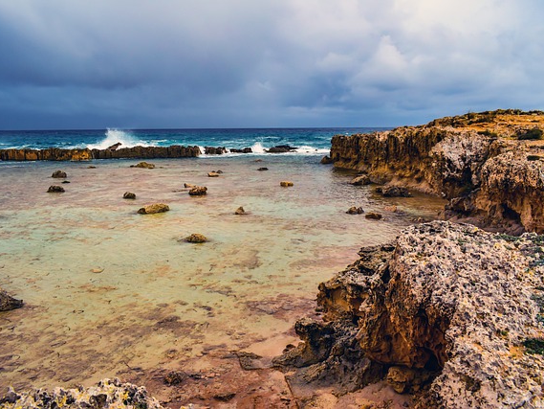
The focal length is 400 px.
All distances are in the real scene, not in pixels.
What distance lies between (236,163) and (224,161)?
385 cm

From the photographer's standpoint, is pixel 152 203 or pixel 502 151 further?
pixel 152 203

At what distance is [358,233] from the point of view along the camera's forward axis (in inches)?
609

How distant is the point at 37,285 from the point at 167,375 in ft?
19.2

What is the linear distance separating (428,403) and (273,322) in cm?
462

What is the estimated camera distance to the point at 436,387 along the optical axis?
11.9 feet

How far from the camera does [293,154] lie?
64.8 m

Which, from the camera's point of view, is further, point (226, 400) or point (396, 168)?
point (396, 168)

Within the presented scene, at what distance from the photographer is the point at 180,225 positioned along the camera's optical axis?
16705 millimetres

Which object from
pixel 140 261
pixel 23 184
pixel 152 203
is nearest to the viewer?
pixel 140 261

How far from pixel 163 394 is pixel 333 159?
147 ft

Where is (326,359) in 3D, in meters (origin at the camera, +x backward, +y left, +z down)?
(-6.14, -0.83, 2.36)

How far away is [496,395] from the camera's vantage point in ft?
10.5

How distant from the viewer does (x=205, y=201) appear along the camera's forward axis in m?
22.7

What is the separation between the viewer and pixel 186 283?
10.5 metres

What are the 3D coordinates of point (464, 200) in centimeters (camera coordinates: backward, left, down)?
(-1593, -759, -15)

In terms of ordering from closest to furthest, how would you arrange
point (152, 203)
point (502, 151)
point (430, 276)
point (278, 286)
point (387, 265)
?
point (430, 276) → point (387, 265) → point (278, 286) → point (502, 151) → point (152, 203)

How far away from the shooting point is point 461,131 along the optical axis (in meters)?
23.7

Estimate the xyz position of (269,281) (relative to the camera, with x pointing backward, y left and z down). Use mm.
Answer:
(-10578, 77, 2010)

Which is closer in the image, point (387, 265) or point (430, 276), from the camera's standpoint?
point (430, 276)

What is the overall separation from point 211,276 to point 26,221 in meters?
11.3

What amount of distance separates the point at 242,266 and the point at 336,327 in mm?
5304

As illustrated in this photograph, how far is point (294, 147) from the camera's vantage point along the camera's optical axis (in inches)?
3008
